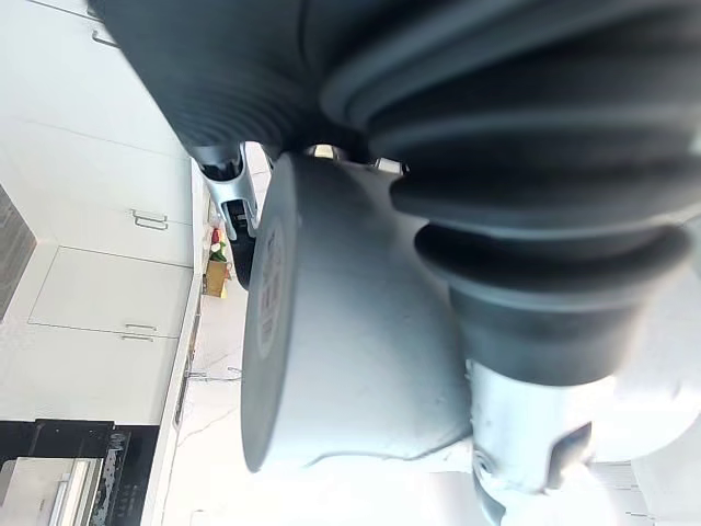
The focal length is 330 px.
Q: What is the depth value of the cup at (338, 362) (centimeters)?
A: That's 6.8cm.
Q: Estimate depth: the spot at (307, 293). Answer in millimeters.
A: Roughly 68mm from the viewpoint.
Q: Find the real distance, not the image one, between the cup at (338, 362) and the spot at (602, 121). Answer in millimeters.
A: They're about 58mm apart.
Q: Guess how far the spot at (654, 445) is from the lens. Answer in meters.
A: Around 0.100m.
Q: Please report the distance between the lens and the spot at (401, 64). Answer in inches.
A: Roughly 1.9in from the viewpoint.
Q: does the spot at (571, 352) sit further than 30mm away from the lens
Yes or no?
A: yes
